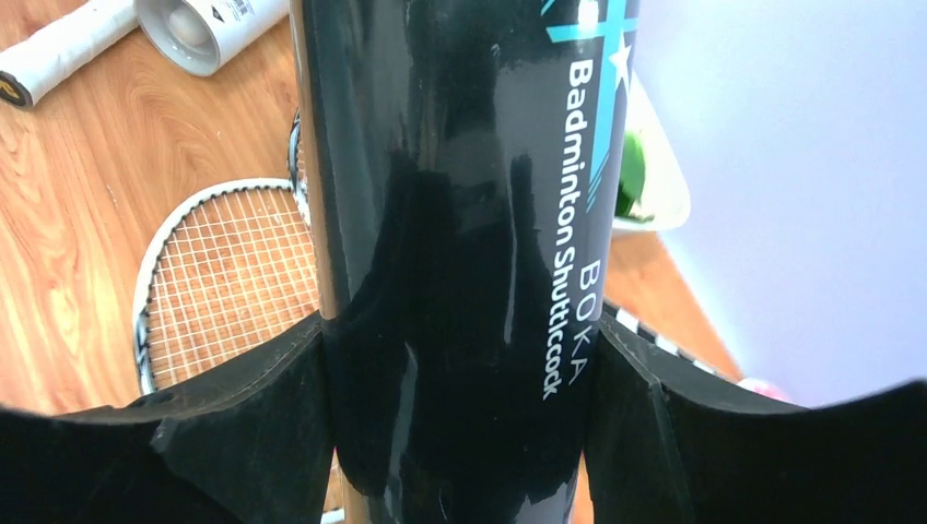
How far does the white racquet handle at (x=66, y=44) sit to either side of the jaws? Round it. 10 inches to the left
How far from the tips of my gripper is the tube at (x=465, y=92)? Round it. approximately 4 inches
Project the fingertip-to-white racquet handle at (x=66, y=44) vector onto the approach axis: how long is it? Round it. approximately 8 inches
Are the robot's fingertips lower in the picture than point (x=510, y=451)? no
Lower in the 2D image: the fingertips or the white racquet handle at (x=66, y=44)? the fingertips
